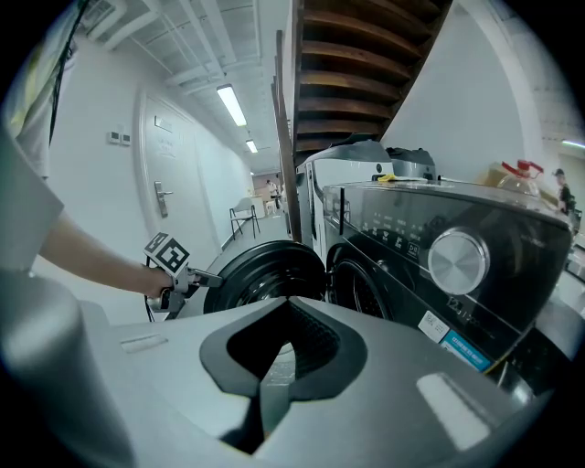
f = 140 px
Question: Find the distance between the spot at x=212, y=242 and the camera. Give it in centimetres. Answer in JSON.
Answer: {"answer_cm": 199.4}

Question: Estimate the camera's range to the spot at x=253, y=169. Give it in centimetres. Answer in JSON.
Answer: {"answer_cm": 399.0}

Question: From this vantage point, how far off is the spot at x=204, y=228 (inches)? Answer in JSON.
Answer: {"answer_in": 71.4}

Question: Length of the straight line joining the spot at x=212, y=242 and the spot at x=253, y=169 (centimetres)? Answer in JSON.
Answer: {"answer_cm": 289.8}

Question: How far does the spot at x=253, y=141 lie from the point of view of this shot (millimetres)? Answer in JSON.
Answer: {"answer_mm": 3481}

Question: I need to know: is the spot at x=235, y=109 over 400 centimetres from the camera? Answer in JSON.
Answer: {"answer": false}

